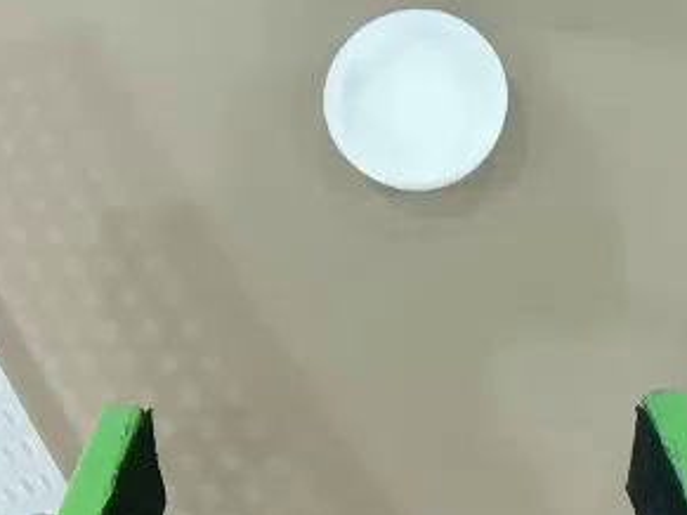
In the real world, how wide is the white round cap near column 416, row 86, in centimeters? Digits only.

5.4

